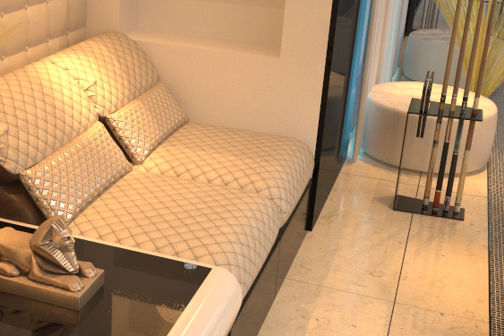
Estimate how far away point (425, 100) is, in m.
3.72
